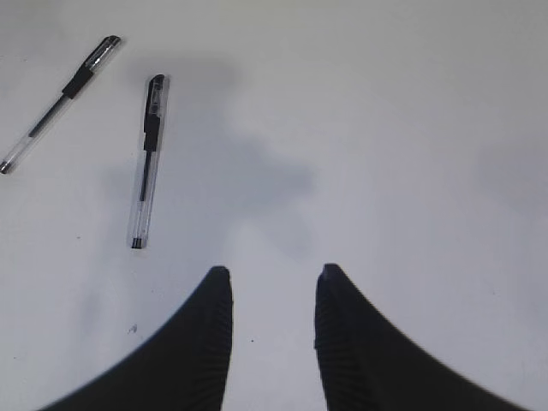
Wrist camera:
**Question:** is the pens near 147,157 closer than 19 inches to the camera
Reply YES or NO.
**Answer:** YES

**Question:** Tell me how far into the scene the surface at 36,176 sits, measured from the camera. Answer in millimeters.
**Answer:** 354 millimeters

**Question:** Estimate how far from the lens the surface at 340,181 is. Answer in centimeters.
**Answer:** 36.3 centimeters

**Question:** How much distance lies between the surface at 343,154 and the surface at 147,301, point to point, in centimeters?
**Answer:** 20.4 centimeters

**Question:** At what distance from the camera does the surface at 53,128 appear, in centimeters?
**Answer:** 36.2 centimeters

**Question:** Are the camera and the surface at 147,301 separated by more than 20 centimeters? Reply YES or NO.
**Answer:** YES

